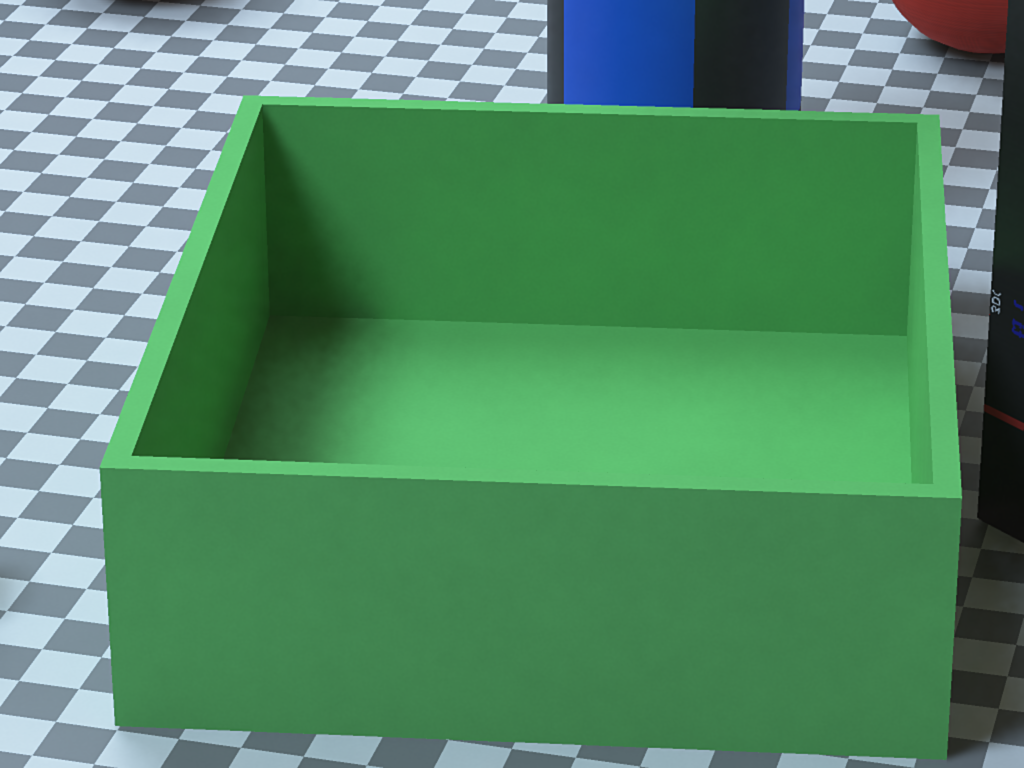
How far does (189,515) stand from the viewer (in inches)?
29.74

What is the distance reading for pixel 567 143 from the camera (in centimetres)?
92.4

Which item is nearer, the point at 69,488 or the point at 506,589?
the point at 506,589

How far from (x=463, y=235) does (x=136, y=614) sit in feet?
0.662

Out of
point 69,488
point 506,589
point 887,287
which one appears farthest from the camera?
point 887,287

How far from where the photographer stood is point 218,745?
0.773 meters

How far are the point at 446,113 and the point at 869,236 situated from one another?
0.110 m

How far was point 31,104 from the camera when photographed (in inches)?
42.87

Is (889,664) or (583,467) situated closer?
(889,664)

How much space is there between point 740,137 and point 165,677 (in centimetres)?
23.1

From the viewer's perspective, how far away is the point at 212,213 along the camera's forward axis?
0.866 m

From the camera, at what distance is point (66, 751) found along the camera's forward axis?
30.35 inches

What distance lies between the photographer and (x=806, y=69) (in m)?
1.112

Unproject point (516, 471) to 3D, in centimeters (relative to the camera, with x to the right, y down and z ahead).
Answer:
(0.1, 1.8, 75.0)

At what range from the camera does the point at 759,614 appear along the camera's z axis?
0.755m

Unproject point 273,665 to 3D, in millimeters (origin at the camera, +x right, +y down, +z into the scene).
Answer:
(-50, 59, 770)

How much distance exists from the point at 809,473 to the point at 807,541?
0.128 metres
